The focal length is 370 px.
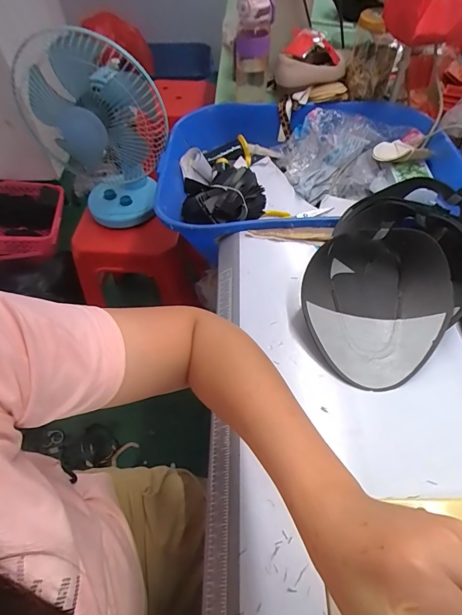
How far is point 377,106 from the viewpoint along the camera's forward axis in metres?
0.99

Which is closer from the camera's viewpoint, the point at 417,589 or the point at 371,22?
the point at 417,589

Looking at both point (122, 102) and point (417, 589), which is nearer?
point (417, 589)

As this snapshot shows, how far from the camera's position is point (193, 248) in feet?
3.35

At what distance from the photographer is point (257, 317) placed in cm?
53.2

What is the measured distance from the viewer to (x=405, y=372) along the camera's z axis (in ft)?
1.54

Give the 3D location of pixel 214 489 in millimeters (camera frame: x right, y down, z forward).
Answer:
(-19, 203, 412)

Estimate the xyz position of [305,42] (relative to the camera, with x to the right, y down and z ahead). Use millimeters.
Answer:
(206, -729, 1011)

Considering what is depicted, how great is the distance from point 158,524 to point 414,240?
53.6 centimetres

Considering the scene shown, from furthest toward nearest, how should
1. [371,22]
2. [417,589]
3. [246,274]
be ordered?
[371,22] → [246,274] → [417,589]

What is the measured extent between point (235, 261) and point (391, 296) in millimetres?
241

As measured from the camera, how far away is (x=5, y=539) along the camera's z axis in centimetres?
22.1

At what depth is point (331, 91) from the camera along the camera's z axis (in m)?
0.94

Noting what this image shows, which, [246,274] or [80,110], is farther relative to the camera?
[80,110]

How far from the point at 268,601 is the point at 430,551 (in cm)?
25.0

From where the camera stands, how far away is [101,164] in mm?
912

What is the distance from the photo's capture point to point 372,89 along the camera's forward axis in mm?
952

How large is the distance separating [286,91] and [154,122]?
1.173 feet

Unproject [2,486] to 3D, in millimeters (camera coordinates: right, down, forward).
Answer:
(-138, 108, 222)

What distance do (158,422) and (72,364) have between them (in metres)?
0.99

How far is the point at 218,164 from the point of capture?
93.7cm

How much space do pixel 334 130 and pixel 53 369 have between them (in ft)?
3.01

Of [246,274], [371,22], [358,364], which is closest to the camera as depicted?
[358,364]
